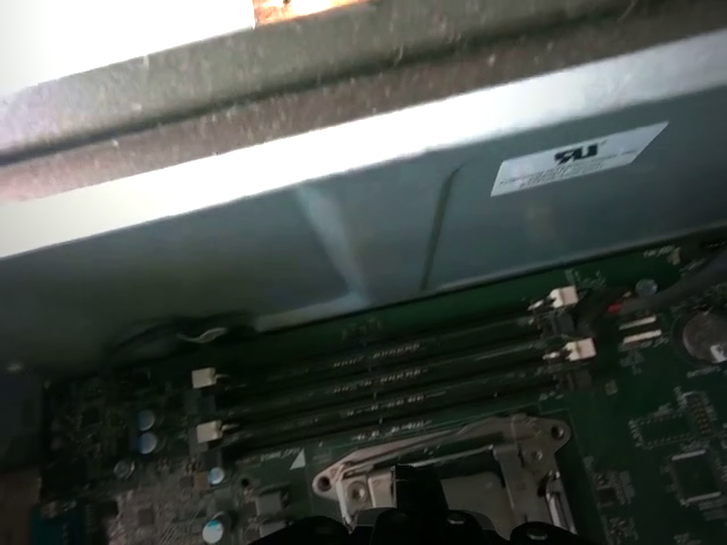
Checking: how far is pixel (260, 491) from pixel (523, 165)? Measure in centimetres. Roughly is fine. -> 16
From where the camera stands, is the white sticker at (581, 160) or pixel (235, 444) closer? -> white sticker at (581, 160)
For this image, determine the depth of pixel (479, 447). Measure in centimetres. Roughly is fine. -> 17
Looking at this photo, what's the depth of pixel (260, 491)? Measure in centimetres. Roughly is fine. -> 18
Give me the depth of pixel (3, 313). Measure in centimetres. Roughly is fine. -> 11
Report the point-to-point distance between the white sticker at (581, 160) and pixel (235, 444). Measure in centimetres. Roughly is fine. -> 16
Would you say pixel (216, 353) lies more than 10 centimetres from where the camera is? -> Yes.
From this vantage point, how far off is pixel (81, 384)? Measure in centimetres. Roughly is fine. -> 20
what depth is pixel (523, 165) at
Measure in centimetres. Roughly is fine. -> 8
